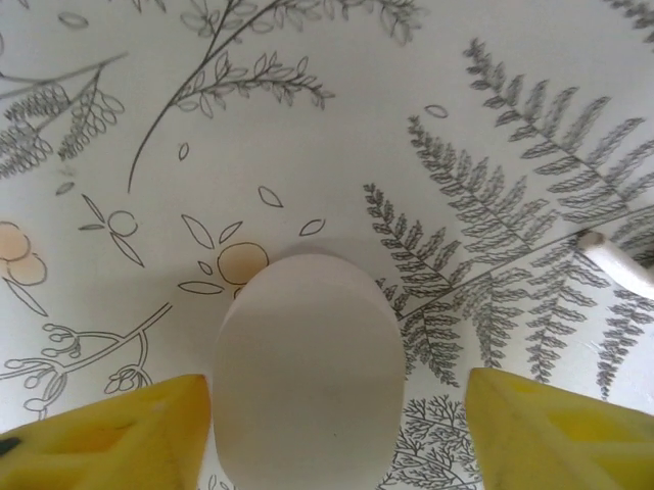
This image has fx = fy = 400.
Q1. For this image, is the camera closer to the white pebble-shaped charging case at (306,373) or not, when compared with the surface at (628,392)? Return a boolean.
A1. true

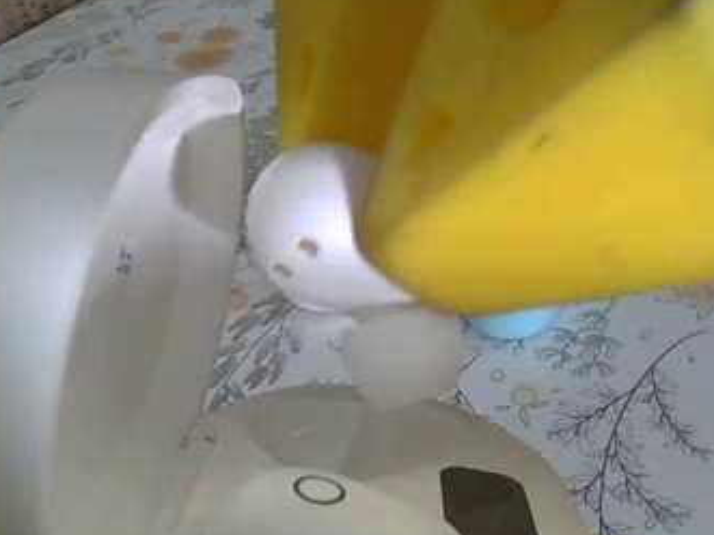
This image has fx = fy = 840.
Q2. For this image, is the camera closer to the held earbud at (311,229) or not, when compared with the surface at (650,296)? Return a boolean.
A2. true

